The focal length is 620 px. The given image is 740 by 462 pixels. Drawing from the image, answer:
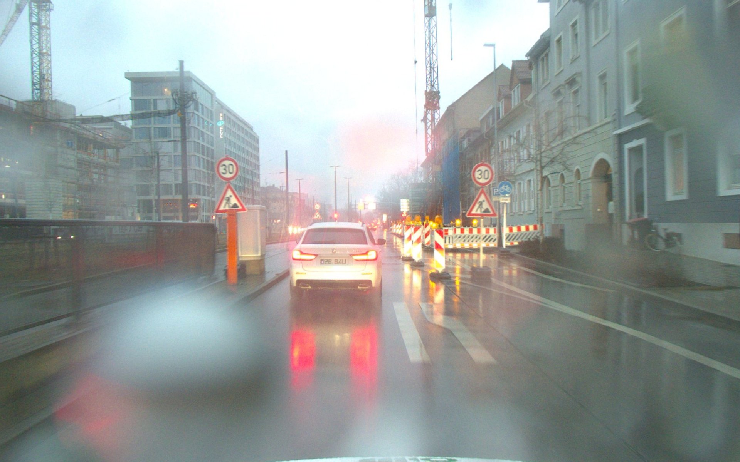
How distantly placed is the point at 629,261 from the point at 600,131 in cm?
1230

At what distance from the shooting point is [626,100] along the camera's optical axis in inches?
998

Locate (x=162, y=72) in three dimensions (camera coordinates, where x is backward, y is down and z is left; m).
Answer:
(-15.08, -3.57, 5.17)

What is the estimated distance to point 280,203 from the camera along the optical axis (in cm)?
1592

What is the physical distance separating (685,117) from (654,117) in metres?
1.60

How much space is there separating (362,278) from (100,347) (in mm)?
5538

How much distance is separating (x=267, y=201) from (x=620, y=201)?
1678 cm

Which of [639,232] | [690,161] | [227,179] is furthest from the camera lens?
[639,232]

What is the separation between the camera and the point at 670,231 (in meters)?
21.1

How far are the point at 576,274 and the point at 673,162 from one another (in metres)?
7.27

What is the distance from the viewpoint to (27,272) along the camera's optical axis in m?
5.26

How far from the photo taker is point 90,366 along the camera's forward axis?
5859 millimetres

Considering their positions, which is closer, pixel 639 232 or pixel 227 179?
pixel 227 179

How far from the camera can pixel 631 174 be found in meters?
25.4

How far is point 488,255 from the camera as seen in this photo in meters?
29.8

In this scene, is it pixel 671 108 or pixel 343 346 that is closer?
pixel 343 346

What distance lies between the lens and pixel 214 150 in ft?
51.2

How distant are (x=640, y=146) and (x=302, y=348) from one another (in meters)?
19.2

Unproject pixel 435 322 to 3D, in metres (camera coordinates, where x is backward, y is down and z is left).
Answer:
(-17.03, 2.49, -1.63)

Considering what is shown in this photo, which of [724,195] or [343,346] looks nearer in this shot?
[343,346]

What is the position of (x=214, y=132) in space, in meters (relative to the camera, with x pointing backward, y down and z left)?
(-15.50, -2.26, 4.02)

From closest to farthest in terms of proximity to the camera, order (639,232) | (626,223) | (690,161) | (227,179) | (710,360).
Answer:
1. (710,360)
2. (227,179)
3. (690,161)
4. (639,232)
5. (626,223)

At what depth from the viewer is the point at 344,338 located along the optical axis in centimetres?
1103
